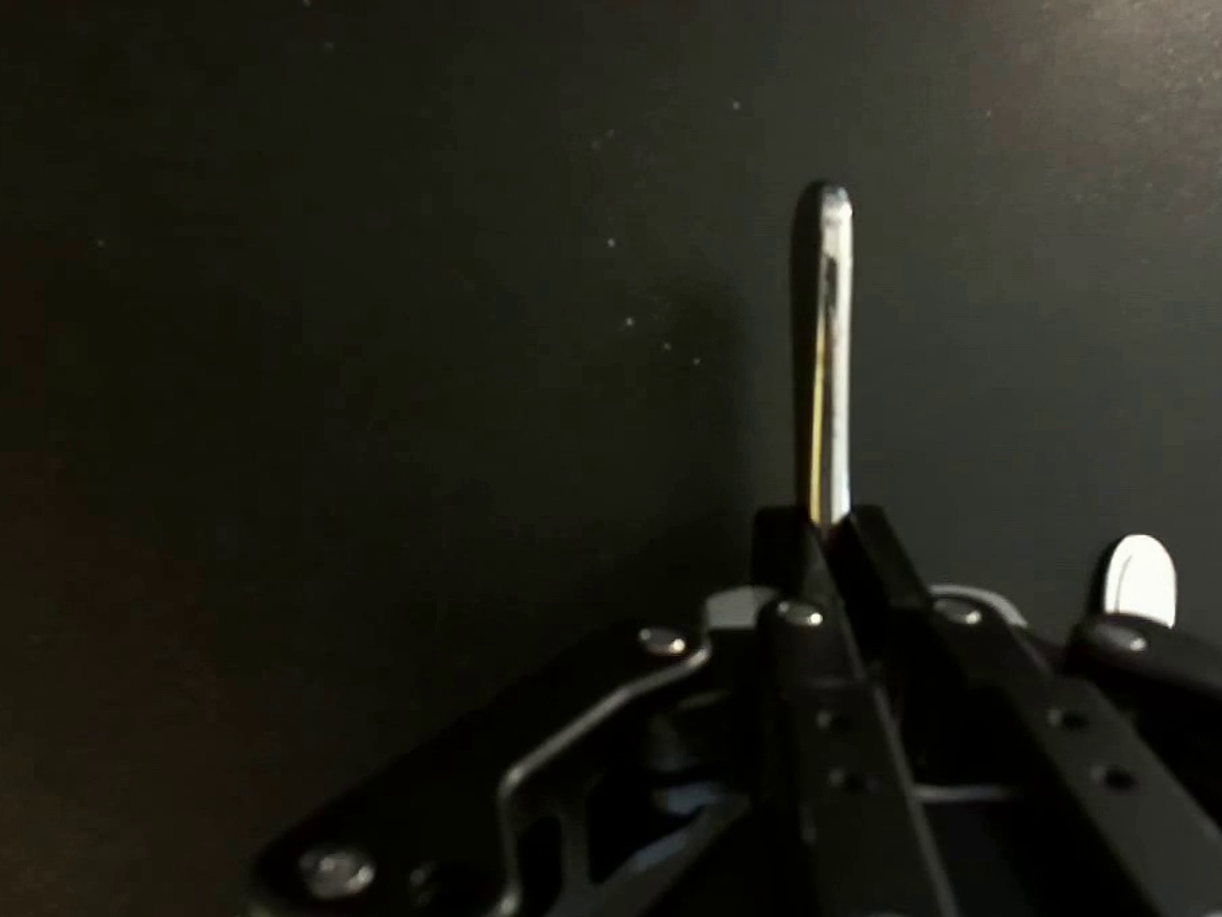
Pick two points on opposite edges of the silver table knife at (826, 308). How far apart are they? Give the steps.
Physical size ≈ 5.9 cm
Edges: (824, 529), (828, 187)
Size in pixels = √((828 - 824)² + (529 - 187)²) = 342 px
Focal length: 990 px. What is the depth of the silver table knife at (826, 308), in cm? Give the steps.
Distance = focal length × physical size / size in pixels = 990 × 5.9 / 342 = 17.1 cm
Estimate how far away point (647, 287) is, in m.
0.19
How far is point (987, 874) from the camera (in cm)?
8.6
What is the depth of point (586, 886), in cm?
11.0
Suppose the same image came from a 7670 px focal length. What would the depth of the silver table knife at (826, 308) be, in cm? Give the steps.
Distance = focal length × physical size / size in pixels = 7670 × 5.9 / 342 = 132.3 cm
